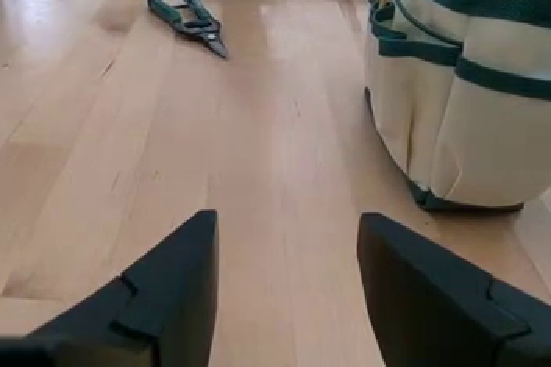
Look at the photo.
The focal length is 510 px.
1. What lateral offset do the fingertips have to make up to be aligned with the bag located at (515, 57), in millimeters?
right by 118
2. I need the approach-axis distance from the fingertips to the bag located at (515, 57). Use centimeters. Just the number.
14.6
